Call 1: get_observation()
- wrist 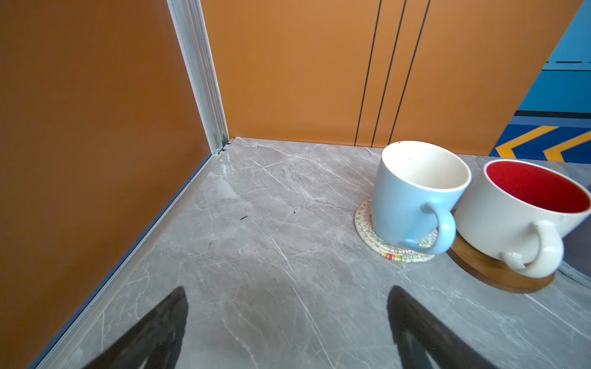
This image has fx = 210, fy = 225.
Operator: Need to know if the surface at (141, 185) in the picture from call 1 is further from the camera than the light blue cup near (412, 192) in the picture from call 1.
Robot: Yes
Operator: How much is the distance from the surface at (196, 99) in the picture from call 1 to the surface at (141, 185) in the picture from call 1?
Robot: Roughly 21.8 centimeters in a straight line.
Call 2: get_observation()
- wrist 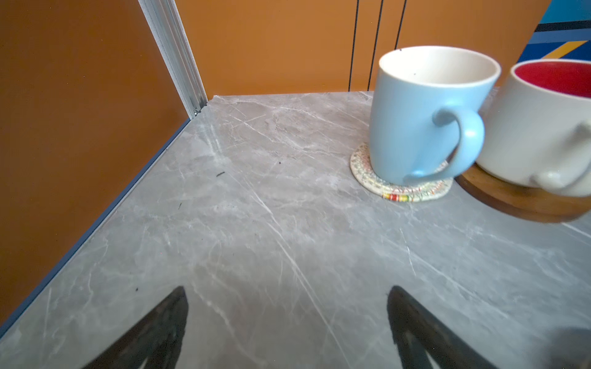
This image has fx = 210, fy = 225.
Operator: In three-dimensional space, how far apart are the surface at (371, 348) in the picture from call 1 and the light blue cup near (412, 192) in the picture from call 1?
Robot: Roughly 14.3 centimeters in a straight line.
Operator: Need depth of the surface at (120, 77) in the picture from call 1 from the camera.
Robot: Roughly 28.2 centimeters from the viewpoint.
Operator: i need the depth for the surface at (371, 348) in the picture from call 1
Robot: I'd say 19.4 centimeters.
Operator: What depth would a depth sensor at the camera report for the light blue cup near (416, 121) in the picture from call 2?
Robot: Somewhere near 15.7 centimeters.
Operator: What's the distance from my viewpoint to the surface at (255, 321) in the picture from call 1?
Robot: 21.4 centimeters from the camera.
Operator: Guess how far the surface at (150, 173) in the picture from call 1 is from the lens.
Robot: Estimated at 33.8 centimeters.
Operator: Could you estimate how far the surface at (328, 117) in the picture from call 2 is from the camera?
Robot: Its depth is about 34.4 centimeters.
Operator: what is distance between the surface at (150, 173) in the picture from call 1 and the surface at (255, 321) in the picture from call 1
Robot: approx 27.0 centimeters
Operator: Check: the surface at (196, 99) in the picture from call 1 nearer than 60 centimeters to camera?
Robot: Yes
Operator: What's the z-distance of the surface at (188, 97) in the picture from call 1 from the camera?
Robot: About 42.9 centimeters.
